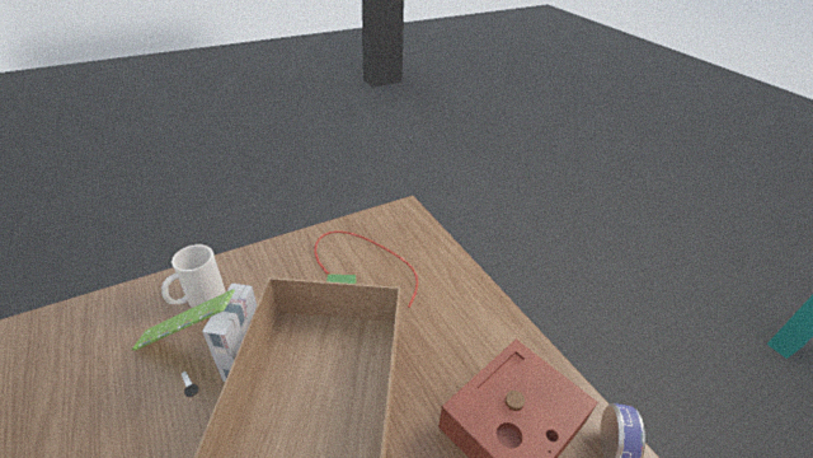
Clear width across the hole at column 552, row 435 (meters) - 0.018 m
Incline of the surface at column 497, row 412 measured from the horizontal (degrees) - 0°
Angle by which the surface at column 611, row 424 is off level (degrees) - 89°
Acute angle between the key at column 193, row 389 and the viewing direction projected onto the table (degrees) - 30°
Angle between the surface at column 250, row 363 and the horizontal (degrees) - 90°
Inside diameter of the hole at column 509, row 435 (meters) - 0.037 m
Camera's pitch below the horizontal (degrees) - 40°
